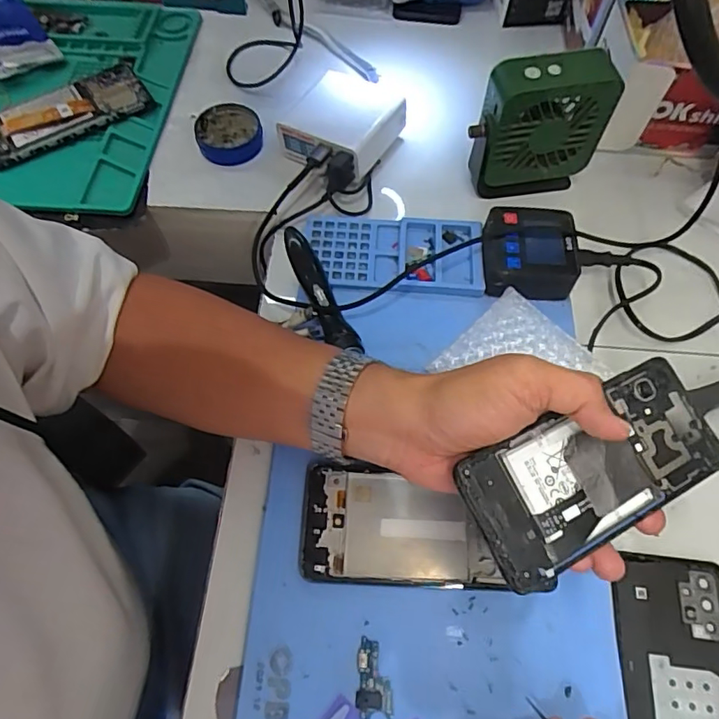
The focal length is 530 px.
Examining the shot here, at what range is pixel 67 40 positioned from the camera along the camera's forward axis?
1.884ft

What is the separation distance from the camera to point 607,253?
42.2 centimetres

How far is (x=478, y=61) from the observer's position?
0.612 m

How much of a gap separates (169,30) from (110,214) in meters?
0.258

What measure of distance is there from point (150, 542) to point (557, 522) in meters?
0.405

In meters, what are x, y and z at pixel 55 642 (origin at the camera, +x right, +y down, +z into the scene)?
(-0.189, 0.176, 0.327)

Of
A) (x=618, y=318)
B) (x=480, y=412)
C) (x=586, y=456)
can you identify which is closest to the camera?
(x=480, y=412)

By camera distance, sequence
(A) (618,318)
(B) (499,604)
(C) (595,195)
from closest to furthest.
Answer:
(B) (499,604)
(A) (618,318)
(C) (595,195)

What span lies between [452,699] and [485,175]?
38.5 centimetres

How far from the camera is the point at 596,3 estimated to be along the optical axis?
0.498 metres

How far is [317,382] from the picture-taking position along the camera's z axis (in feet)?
1.007

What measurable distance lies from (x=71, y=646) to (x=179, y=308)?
23.1 centimetres

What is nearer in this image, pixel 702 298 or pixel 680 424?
pixel 680 424

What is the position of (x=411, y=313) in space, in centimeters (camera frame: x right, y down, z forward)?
(4.1, -3.7, 41.8)

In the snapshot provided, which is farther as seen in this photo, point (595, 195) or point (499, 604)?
point (595, 195)

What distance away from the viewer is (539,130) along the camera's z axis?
0.419m

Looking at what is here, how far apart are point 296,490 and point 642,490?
208 millimetres

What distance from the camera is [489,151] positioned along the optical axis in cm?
43.1

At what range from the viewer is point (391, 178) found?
51.0cm

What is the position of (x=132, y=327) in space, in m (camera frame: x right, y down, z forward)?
(-0.155, -0.022, 0.360)

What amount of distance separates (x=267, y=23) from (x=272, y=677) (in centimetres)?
63.4

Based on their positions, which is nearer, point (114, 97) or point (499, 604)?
point (499, 604)

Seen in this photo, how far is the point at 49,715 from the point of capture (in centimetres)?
32.9
